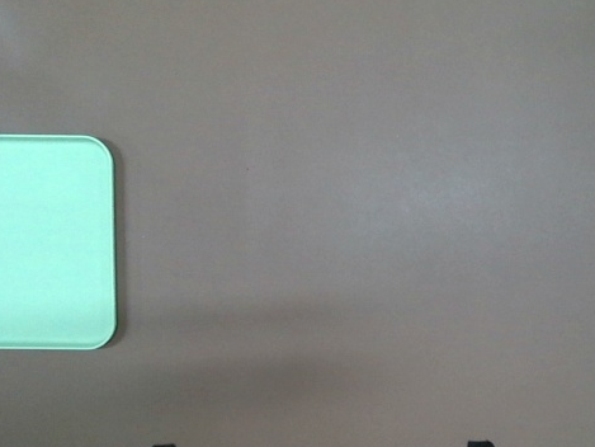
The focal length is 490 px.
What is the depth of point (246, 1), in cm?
59.7
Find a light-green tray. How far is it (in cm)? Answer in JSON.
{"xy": [29, 198], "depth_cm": 60.7}
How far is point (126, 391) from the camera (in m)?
0.623
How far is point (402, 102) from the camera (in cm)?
60.5
